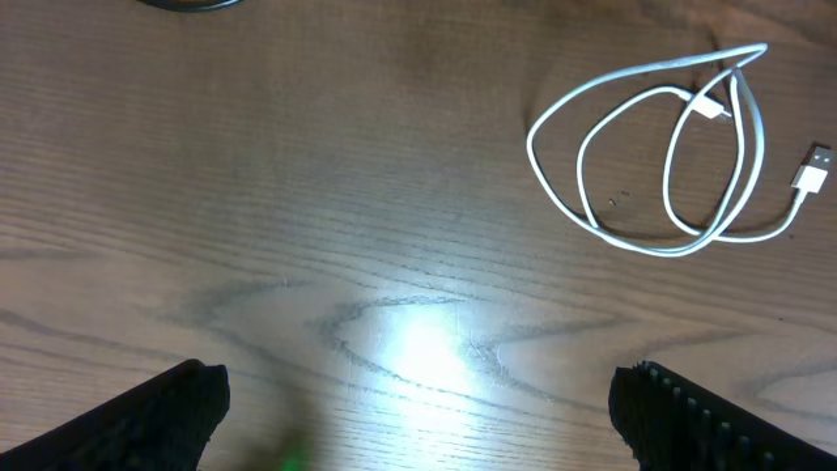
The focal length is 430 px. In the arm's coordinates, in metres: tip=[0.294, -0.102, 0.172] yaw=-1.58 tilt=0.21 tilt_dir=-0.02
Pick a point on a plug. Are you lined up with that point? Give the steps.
Plug: pixel (812, 172)
Where the gripper would land: (419, 220)
Gap right in the image ≈ 0.238 m
Gap up in the image ≈ 0.033 m
Image right, in the arm's axes = (cos(yaw), sin(yaw)) = (cos(-1.58), sin(-1.58)) = (-0.009, -1.000)
Image up, in the arm's axes = (-sin(yaw), cos(yaw)) = (1.000, -0.009)
Move = gap right * image right + gap up * image up = 0.238 * (-0.009, -1.000) + 0.033 * (1.000, -0.009) = (0.031, -0.238) m
Goal = tip + move = (0.294, -0.102) + (0.031, -0.238) = (0.325, -0.340) m
Distance to move = sqrt(0.031^2 + (-0.238)^2) = 0.240 m
Lined up (within 0.02 m)? 0.240 >= 0.02, so no
